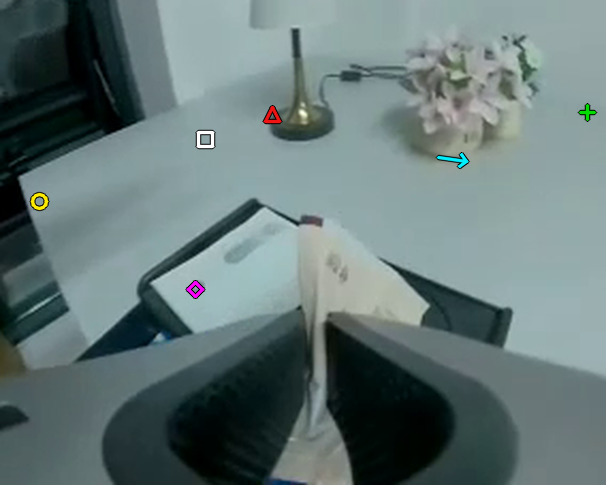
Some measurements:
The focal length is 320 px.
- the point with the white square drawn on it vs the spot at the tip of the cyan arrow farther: the point with the white square drawn on it
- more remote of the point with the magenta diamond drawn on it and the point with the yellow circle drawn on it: the point with the yellow circle drawn on it
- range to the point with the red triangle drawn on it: 67.0 cm
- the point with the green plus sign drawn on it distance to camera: 58.3 cm
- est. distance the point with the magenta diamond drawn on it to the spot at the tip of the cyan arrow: 44.8 cm
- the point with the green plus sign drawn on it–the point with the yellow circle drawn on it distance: 119.7 cm
